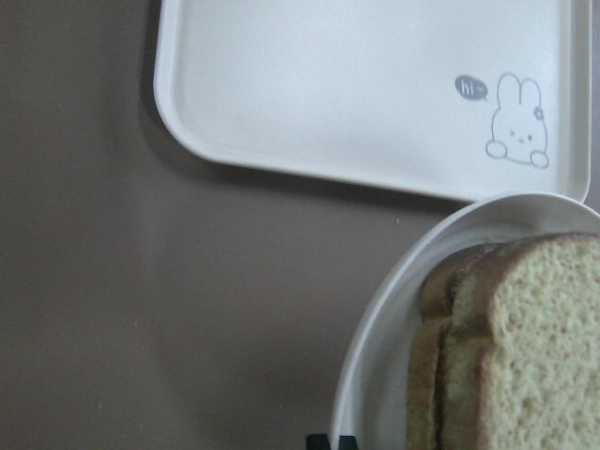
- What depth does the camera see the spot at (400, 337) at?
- 172 millimetres
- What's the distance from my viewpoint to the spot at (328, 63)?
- 251 millimetres
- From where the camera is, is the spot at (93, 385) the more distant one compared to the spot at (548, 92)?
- No
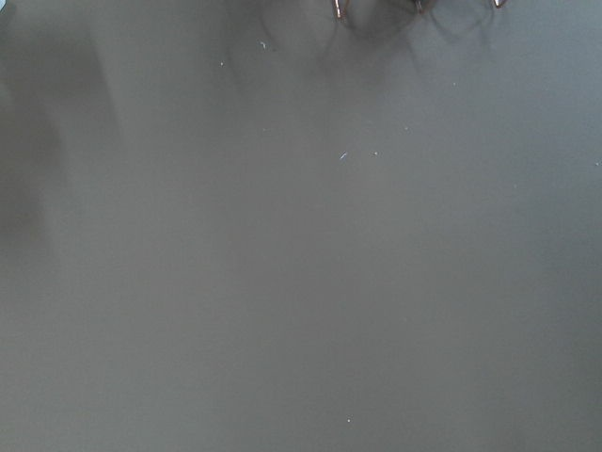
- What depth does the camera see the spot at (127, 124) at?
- 406 millimetres
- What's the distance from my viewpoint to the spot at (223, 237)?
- 404 millimetres
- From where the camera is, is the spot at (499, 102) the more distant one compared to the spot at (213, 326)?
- Yes
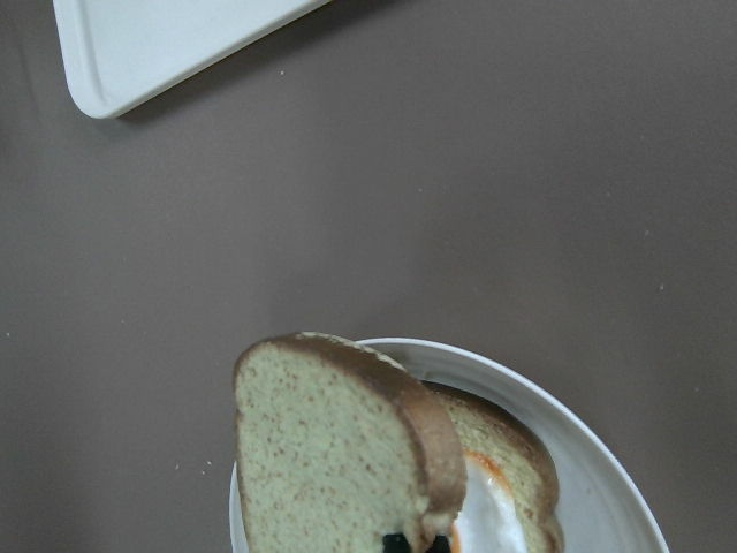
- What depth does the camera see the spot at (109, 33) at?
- 328 millimetres
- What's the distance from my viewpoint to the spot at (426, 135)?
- 236 millimetres
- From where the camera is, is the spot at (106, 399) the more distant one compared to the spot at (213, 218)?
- Yes
